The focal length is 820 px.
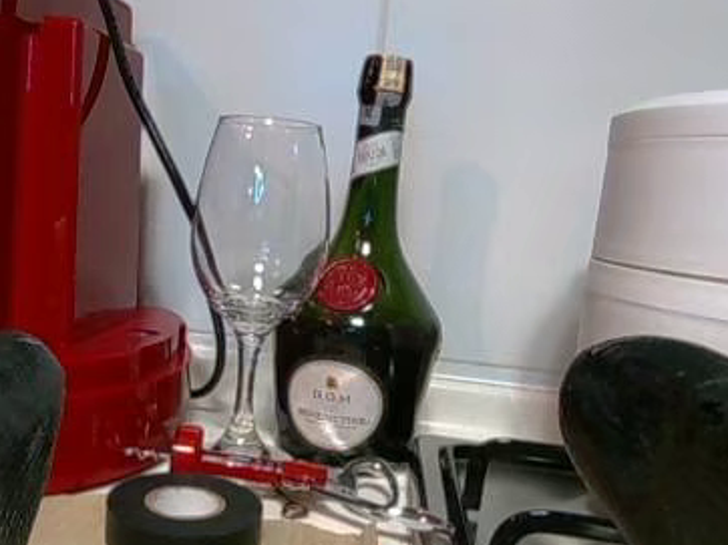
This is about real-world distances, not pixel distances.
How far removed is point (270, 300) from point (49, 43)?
0.18 metres

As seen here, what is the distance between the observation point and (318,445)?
46.7 centimetres

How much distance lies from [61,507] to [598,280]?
282 mm

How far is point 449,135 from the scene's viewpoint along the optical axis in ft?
1.87

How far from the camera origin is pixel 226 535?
335 millimetres

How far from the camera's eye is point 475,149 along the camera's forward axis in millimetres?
569

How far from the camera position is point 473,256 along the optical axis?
57.4 centimetres

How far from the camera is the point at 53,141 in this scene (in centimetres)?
40.9

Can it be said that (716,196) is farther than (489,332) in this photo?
No

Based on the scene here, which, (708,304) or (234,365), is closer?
(708,304)

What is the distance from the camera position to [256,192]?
1.478ft

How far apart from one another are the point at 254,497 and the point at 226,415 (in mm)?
140

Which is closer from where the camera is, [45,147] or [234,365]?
[45,147]

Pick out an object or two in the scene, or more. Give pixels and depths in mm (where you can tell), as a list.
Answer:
- empty wine glass (258, 258)
- dark green bottle (358, 320): 463 mm

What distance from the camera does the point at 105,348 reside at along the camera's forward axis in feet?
1.39

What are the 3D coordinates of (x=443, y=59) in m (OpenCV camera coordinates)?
(0.052, -0.143, 0.567)

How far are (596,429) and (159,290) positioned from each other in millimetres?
502

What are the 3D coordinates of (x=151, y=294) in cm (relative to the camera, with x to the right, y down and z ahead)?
(-15.2, 1.6, 57.1)
